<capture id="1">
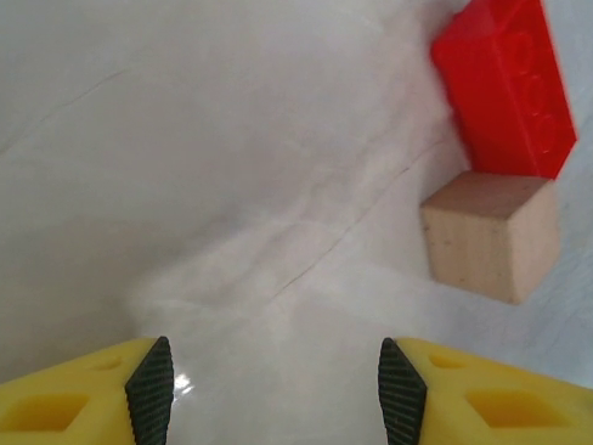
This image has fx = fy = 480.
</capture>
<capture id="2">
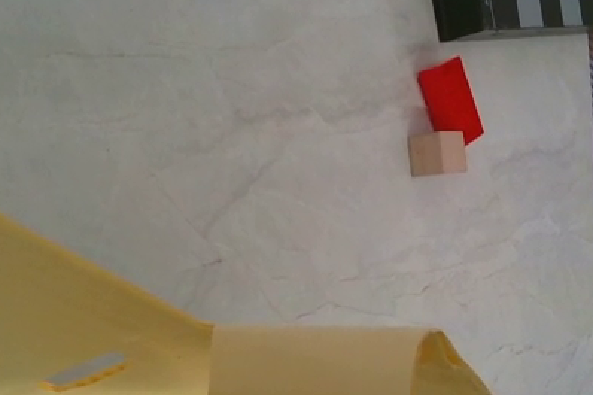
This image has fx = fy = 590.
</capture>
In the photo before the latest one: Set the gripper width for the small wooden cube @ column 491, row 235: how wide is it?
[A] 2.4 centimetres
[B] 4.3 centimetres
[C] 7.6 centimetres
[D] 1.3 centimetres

B

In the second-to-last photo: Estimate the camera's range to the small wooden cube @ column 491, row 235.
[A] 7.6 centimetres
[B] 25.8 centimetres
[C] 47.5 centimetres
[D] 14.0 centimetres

D

